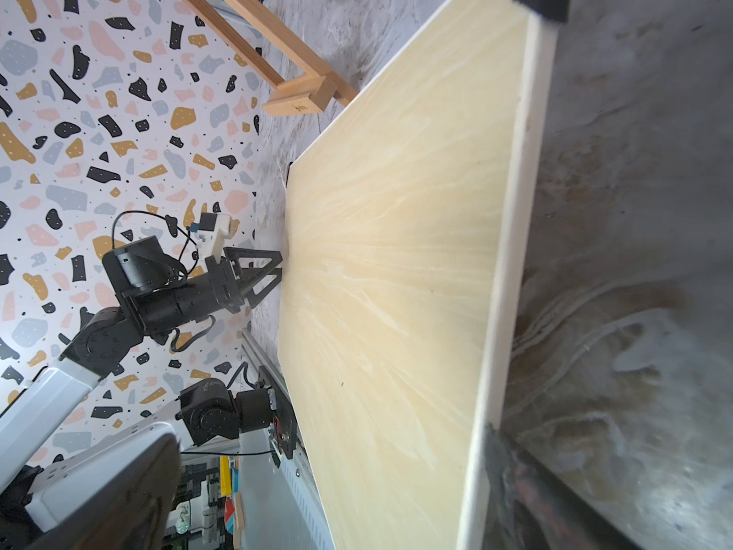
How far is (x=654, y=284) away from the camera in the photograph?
0.138 meters

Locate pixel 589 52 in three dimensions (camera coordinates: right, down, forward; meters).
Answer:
(0.102, -0.096, 0.155)

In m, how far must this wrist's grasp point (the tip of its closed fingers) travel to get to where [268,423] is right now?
0.475

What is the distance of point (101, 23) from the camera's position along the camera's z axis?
1.859 feet

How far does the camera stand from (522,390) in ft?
0.595

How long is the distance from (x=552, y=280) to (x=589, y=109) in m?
0.076

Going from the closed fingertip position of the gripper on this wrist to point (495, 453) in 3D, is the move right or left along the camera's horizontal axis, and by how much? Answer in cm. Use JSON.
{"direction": "right", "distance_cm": 4.7}

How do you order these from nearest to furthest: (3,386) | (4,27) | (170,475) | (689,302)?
1. (170,475)
2. (689,302)
3. (4,27)
4. (3,386)

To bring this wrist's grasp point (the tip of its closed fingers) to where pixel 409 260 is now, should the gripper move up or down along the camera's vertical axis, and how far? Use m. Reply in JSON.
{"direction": "up", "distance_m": 0.057}

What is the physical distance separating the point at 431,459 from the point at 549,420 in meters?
0.078

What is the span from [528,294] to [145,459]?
0.596ft

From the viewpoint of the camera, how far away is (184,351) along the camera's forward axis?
725 mm

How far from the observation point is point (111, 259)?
0.363 meters

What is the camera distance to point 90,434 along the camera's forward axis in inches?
24.95

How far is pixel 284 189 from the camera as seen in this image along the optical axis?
52.3cm

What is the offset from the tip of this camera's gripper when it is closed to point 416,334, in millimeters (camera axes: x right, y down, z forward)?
(32, -25, 47)

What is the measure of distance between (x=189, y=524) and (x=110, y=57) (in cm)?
145.2

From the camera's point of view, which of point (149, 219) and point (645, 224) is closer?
point (645, 224)

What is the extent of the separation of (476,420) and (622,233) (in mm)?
104

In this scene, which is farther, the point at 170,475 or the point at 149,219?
the point at 149,219

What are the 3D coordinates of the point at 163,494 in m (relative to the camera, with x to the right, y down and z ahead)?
(-0.057, 0.057, 0.080)

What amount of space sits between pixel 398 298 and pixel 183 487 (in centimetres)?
149.4

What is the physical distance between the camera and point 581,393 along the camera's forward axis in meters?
0.159

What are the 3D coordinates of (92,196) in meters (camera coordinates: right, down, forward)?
(-0.588, -0.157, 0.595)

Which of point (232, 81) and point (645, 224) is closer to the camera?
point (645, 224)

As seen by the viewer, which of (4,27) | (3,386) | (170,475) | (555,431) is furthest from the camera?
(3,386)

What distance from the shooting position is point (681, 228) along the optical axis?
13.3 centimetres
